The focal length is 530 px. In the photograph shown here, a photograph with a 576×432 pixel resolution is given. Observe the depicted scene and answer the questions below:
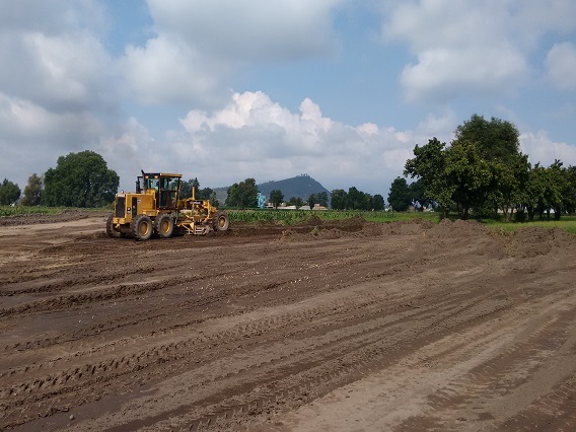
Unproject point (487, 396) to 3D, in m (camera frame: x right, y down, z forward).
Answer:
(2.11, 1.90, 5.62)

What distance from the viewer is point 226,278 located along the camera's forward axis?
13.1 meters

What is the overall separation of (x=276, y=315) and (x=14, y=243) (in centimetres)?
1636

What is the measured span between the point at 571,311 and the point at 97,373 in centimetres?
842

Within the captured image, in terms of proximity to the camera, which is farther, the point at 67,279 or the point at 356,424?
the point at 67,279

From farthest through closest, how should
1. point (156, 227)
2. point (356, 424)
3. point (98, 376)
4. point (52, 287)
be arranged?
1. point (156, 227)
2. point (52, 287)
3. point (98, 376)
4. point (356, 424)

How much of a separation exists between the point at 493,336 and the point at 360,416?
384 centimetres

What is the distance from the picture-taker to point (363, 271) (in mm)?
14521

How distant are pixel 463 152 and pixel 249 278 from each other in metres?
35.0

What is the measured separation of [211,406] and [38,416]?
161cm

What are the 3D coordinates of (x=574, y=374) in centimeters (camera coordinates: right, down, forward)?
(341, 189, 635)

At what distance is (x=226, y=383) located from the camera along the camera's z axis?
577 cm

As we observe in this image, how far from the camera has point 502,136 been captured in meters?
69.0

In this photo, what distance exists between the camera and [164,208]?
24264 millimetres

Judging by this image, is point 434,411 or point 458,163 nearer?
point 434,411

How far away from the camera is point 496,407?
534cm

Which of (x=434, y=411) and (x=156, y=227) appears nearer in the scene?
(x=434, y=411)

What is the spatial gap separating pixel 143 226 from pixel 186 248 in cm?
395

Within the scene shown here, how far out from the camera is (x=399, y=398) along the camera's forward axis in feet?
18.0

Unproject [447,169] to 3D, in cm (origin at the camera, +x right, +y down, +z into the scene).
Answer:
(1293, -373, 4297)

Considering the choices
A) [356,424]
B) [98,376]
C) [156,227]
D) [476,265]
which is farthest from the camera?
[156,227]

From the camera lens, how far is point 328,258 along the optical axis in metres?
17.7

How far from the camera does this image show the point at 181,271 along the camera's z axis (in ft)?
46.3
